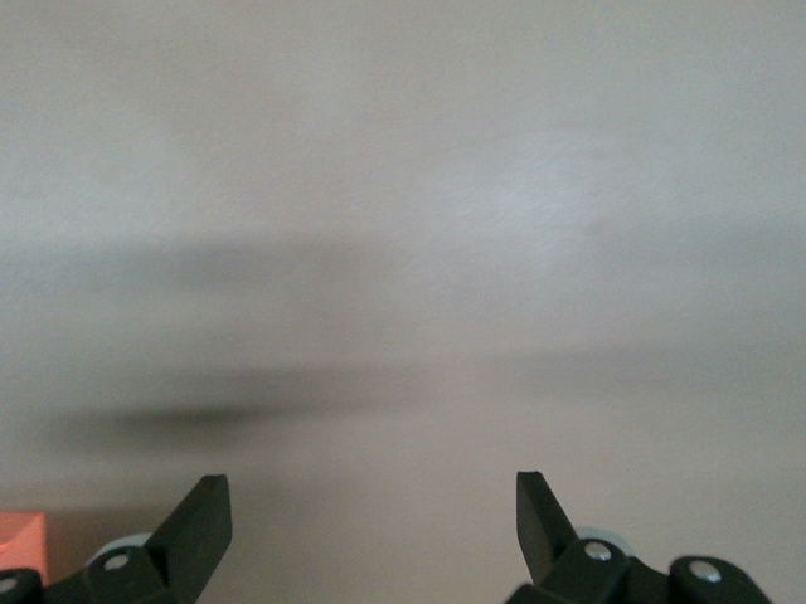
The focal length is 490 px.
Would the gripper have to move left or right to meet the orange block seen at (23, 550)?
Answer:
left
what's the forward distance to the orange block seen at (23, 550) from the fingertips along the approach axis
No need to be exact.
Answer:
approx. 15 centimetres
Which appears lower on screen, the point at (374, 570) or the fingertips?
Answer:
the point at (374, 570)
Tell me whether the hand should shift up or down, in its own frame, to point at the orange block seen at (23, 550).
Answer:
down
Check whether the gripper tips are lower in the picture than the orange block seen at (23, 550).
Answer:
no
